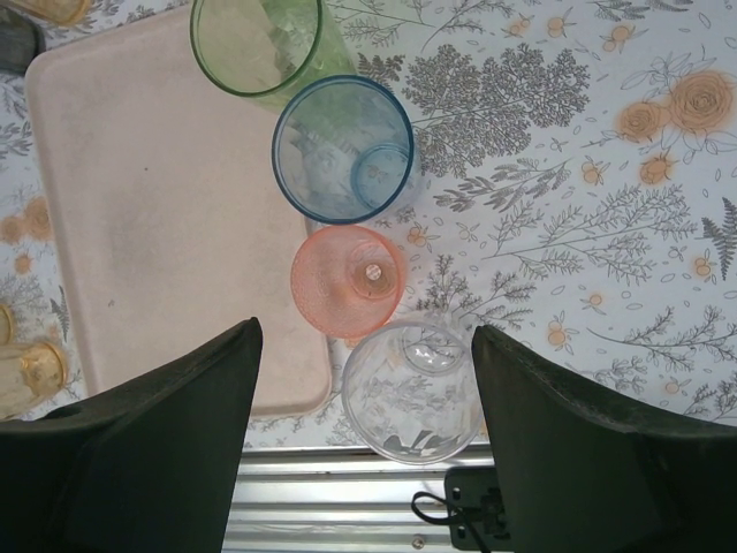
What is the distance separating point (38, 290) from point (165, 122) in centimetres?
23.6

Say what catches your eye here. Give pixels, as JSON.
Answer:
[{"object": "clear glass", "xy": [409, 392]}]

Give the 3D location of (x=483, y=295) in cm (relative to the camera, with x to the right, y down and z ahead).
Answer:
(9.4, 1.7, 37.9)

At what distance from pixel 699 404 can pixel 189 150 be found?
0.485m

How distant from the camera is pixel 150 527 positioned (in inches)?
3.10

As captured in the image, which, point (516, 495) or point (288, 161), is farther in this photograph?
point (288, 161)

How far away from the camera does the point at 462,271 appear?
38.1 cm

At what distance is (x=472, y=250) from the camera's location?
0.377m

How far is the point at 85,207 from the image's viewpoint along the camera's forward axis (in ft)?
1.495

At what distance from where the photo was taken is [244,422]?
0.436ft

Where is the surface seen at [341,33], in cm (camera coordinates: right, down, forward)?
(-2.5, -20.7, 38.6)

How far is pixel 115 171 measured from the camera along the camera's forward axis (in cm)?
44.4

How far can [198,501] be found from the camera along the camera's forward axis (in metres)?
0.098

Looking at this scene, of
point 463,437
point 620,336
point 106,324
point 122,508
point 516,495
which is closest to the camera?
point 122,508

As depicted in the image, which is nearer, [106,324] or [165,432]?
[165,432]

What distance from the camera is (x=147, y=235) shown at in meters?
0.442

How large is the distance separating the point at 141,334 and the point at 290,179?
0.284 m
